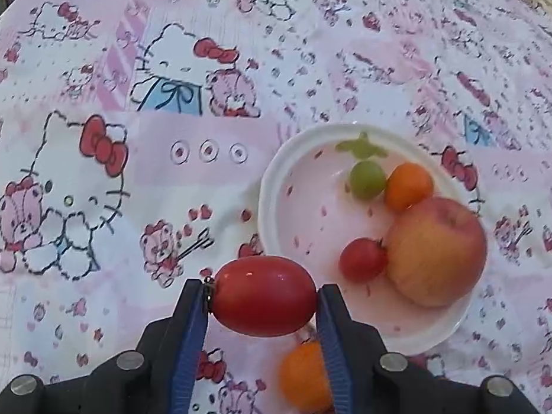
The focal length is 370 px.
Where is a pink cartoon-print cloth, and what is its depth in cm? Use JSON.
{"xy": [81, 176], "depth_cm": 24.2}
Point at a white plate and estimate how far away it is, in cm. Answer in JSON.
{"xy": [288, 229], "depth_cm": 26.9}
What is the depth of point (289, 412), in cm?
20.4
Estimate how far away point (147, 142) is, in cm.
25.9
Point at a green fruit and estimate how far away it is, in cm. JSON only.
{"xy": [366, 179], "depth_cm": 28.9}
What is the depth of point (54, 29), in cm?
27.6
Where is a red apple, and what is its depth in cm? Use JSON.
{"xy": [436, 262], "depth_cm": 21.9}
